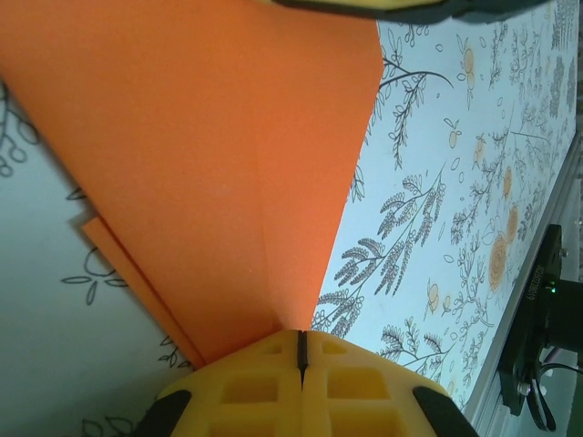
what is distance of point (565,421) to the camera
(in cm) approximately 65.9 cm
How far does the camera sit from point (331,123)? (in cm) approximately 9.8 cm
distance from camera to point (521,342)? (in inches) approximately 11.1 in
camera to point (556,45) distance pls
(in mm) approximately 328 mm
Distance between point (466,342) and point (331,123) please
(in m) approximately 0.178 m
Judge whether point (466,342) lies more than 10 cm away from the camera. yep
